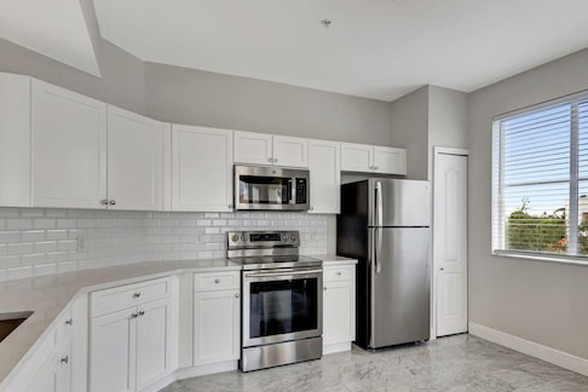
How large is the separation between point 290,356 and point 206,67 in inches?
114

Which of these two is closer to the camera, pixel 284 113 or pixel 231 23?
pixel 231 23

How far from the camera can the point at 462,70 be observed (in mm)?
3571

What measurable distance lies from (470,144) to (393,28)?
1940mm

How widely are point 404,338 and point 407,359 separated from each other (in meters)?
0.31

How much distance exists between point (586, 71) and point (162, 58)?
12.4 ft

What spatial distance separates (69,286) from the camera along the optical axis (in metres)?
2.21

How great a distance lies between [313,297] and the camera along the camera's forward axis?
3.42 m

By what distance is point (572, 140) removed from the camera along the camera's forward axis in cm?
316

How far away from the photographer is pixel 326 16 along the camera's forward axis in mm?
2697

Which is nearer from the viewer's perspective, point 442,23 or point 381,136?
point 442,23

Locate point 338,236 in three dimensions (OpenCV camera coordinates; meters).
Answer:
(0.52, 0.47, 4.18)

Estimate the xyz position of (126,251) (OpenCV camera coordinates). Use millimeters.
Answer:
(-1443, 479, 3191)

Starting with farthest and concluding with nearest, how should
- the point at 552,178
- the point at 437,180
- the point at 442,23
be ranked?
the point at 437,180
the point at 552,178
the point at 442,23

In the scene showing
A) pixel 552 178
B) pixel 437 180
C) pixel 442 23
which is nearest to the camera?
pixel 442 23

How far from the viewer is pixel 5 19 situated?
2205 millimetres

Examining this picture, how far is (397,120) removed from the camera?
4.50 m

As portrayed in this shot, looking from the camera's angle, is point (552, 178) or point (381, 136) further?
point (381, 136)

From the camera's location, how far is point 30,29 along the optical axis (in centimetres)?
230

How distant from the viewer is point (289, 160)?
373cm

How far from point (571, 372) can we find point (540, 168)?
1.85 m

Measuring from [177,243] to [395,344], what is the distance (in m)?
2.39

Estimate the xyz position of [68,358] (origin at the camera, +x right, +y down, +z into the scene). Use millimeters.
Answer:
(-1189, 862, 1949)
